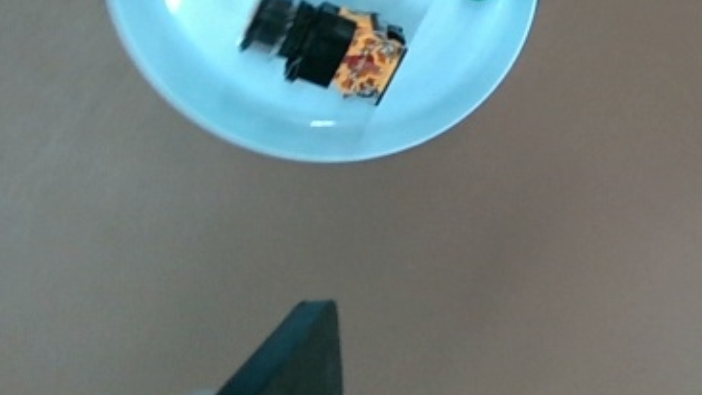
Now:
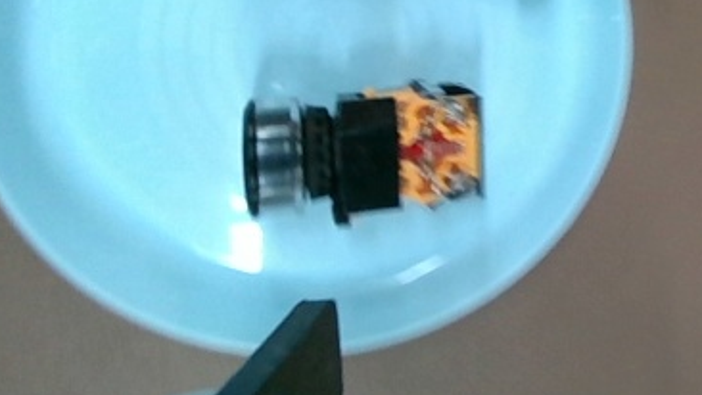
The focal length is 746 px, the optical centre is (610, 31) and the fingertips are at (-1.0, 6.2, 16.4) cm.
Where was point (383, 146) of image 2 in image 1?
[337, 49]
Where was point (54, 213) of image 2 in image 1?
out of view
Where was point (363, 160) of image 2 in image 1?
[321, 51]
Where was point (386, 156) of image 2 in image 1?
[335, 56]
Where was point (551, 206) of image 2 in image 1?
[414, 127]
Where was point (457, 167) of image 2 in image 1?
[371, 81]
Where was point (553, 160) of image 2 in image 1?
[431, 101]
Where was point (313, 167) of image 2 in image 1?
[290, 41]
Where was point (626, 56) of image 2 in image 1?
[508, 68]
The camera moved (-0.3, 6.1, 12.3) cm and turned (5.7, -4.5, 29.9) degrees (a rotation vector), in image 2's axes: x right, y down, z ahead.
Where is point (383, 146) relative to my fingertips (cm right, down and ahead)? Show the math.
Same point in image 1: (337, 49)
Lens distortion: small
Corrected for the turn = (337, 49) rotated by (-5.7, 4.5, -29.9) degrees = (459, 238)
Shift in y = 238 − 146 = 92 px
Pixels from centre = 238 − 31 = 207 px
Depth = (focal length × move down − pixels from centre × move ahead) ÷ shift = (746 × 6.1 − 207 × 12.3) ÷ 92 = (4550.6 − 2546.1) ÷ 92 = 2004.5 ÷ 92 = 21.8 cm
Right of the camera = (x − centre x) × depth ÷ focal length = (383 − 610) × 21.8 ÷ 746 = -6.6 cm
Down from the camera = (y − centre y) × depth ÷ focal length = (146 − 31) × 21.8 ÷ 746 = 3.4 cm
Offset = (right, down, depth) − fingertips = (-6.6, 3.4, 21.8) − (-1.0, 6.2, 16.4) = (-5.6, -2.8, 5.4) cm
Between the fingers? no
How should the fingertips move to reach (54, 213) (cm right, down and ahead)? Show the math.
Same point in image 1: out of view, so can't triangulate
Estimated depth ≈ 20.1 cm
Right of the camera ≈ -15.2 cm
Down from the camera ≈ 5.0 cm
Offset = (right, down, depth) − fingertips = (-15.2, 5.0, 20.1) − (-1.0, 6.2, 16.4) = (-14.2, -1.2, 3.7) cm
Between the fingers? no
